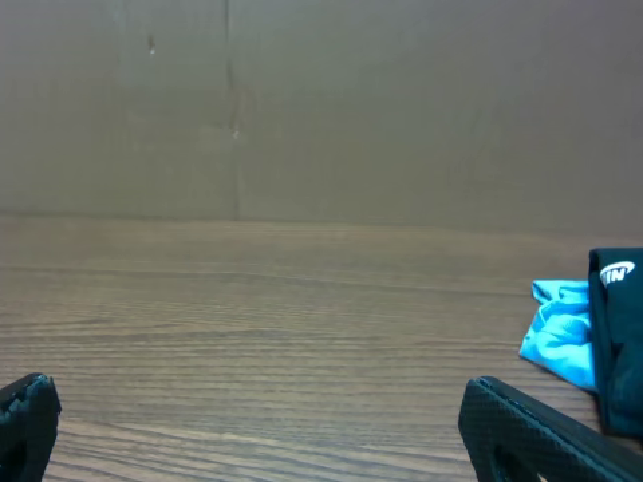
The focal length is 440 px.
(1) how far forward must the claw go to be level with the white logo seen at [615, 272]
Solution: I'd say 239 mm.
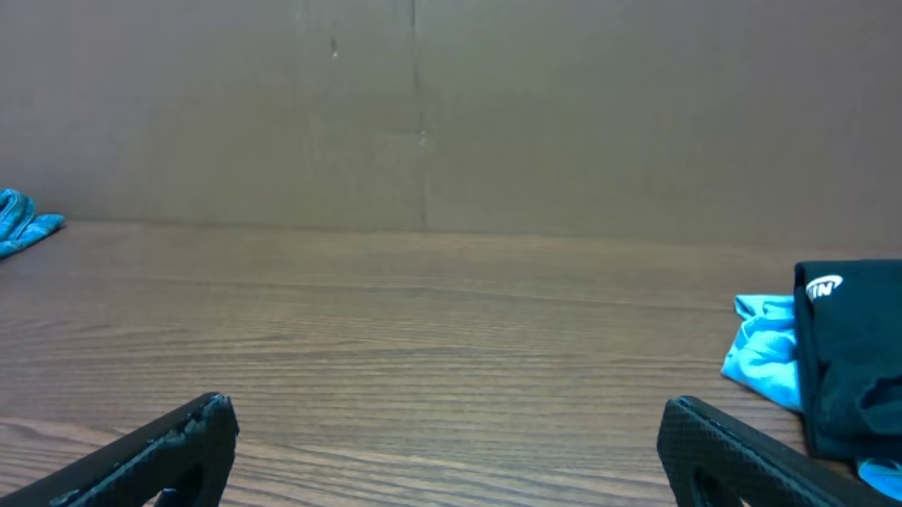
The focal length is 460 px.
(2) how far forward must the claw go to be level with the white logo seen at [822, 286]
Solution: I'd say 239 mm.
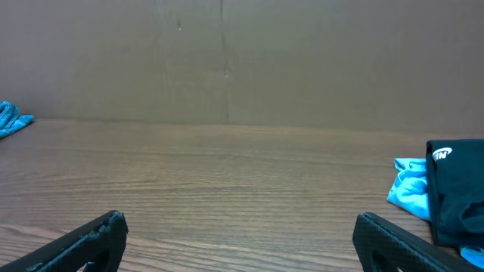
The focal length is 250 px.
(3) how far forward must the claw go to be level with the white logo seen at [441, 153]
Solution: I'd say 239 mm.
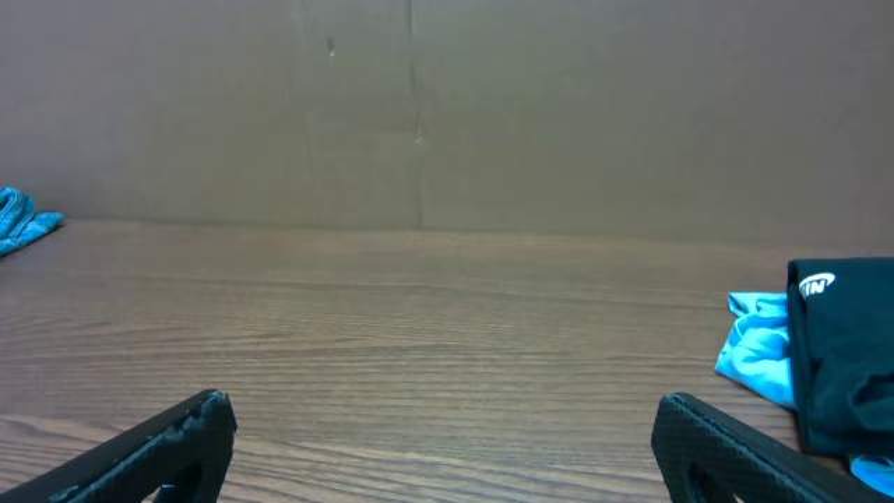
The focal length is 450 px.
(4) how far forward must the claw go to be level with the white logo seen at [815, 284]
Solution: I'd say 239 mm.
